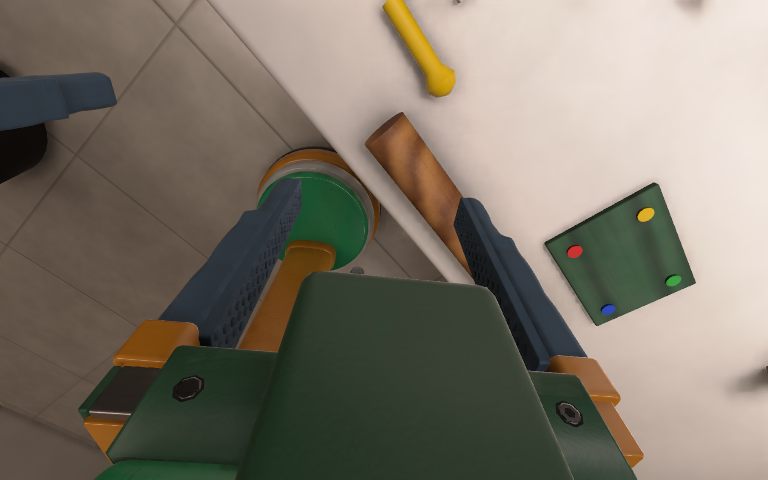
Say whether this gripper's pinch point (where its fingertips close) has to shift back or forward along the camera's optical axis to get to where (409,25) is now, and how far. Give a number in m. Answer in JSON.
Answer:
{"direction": "forward", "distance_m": 0.082}

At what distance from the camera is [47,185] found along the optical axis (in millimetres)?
1162

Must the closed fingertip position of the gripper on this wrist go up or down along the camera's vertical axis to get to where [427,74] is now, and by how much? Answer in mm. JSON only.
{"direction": "up", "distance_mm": 118}

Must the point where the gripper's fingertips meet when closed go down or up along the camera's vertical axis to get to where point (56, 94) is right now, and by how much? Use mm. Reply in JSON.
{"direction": "up", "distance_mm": 50}

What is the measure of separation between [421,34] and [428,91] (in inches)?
1.65

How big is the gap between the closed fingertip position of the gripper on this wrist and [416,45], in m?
0.164

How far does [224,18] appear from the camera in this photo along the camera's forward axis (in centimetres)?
26.6

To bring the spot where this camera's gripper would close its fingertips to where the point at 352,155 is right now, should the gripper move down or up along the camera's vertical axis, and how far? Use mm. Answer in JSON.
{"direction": "up", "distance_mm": 65}

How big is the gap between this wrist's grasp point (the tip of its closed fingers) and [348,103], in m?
0.170

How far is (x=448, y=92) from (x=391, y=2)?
0.260 feet

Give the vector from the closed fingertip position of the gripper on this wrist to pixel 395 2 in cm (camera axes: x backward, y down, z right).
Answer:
(-7.6, -16.1, 1.1)

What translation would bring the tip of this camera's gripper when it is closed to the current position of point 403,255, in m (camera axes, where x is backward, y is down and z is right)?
(-1.123, 0.082, 0.080)

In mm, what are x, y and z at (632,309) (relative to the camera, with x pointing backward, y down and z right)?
(-407, 88, 316)

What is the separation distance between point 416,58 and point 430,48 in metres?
0.013

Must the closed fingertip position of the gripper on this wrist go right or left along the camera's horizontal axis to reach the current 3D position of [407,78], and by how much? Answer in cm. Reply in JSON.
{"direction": "right", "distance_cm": 2.3}

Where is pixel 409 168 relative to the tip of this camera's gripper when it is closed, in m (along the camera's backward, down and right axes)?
(-0.114, -0.044, 0.024)

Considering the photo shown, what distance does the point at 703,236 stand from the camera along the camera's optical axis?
361 mm

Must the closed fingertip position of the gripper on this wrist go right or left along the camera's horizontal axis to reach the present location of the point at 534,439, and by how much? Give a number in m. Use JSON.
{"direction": "right", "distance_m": 0.017}

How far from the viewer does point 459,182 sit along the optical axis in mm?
333

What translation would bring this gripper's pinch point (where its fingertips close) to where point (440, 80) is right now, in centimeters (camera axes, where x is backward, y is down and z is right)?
(-9.4, -11.1, 4.8)
